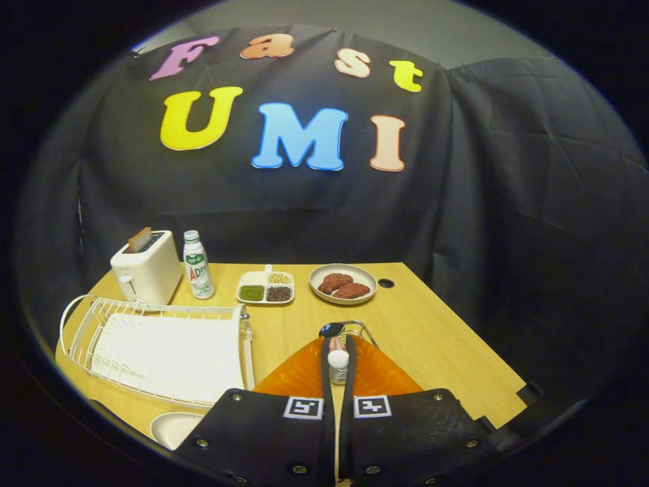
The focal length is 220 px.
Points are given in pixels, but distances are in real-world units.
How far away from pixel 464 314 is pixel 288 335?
0.839 metres

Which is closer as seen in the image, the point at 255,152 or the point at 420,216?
the point at 255,152

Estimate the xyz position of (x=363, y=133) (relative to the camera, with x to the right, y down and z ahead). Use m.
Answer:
(0.153, -0.531, 0.813)

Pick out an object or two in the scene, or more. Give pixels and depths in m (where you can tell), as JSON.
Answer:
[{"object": "toaster", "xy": [147, 267]}, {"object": "cloth wall", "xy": [512, 203], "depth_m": 0.612}, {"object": "white dish rack", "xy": [167, 352], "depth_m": 0.297}, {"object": "light wooden table", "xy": [430, 338], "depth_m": 0.406}]

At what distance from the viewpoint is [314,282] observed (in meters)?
0.619

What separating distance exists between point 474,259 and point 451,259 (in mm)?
122

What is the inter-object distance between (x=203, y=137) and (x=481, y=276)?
1275 mm

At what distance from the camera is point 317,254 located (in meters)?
0.919

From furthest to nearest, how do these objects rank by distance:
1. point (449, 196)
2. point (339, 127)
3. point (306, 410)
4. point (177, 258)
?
point (449, 196), point (339, 127), point (177, 258), point (306, 410)

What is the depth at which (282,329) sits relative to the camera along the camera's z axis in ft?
1.447

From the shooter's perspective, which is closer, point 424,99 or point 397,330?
point 397,330

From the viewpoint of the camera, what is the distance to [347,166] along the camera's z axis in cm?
84.0

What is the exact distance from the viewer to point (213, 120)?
0.623m

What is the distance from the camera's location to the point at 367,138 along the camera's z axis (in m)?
0.825

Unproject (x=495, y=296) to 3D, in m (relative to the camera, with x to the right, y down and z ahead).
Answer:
(0.696, 0.243, 0.681)

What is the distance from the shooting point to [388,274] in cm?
71.4

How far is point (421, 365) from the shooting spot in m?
0.332

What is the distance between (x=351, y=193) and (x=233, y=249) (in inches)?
21.00
